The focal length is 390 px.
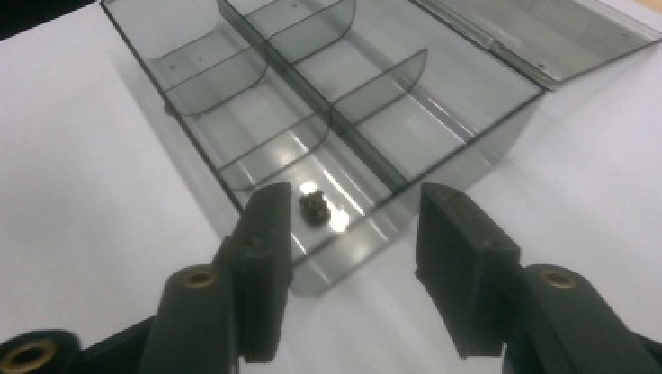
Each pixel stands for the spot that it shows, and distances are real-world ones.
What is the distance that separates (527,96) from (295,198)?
109 mm

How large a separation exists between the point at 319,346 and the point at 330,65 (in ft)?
0.503

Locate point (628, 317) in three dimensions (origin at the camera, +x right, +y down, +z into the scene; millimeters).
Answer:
(115, 50, 152)

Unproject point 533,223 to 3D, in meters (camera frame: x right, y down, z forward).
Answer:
(0.089, 0.016, 0.174)

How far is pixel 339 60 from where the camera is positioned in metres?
0.230

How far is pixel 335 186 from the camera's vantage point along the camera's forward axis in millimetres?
188

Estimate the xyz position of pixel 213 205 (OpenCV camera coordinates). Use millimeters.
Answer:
(-57, 9, 187)

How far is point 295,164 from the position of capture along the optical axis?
0.196 metres

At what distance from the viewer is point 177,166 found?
20.0cm

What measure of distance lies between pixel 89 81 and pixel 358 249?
19.7cm

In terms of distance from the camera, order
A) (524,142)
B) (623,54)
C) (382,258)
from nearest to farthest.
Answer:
(382,258) < (524,142) < (623,54)

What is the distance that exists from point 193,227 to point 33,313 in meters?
0.076

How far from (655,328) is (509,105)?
4.53 inches

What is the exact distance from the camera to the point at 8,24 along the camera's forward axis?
0.273 metres

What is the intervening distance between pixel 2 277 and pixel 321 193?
151 mm

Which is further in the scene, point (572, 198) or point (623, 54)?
point (623, 54)

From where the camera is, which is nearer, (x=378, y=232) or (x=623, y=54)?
(x=378, y=232)

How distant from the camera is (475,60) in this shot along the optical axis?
183 mm

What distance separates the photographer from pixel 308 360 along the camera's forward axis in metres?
0.151

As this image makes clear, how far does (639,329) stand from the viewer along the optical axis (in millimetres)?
150

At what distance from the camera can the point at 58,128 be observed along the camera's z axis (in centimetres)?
21.7

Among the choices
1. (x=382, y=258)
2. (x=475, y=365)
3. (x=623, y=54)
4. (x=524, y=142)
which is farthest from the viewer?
(x=623, y=54)

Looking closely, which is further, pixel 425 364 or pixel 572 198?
pixel 572 198
